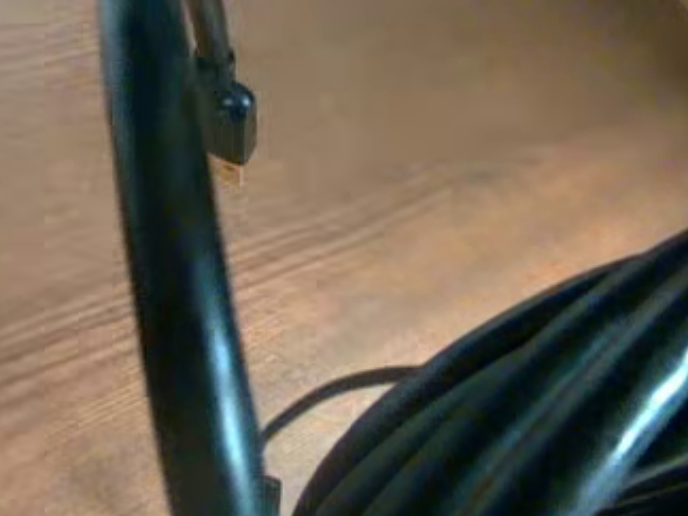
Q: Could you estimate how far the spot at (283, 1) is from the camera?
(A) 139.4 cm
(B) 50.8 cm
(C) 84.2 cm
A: B
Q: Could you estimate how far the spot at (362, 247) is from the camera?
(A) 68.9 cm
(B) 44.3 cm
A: B
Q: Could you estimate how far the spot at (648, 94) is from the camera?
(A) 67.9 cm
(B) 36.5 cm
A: A
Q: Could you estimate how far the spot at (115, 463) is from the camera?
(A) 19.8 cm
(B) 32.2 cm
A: B
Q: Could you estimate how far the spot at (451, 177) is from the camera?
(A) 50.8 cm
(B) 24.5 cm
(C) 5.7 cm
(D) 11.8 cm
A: A
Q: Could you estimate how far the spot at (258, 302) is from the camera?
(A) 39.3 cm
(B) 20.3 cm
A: A
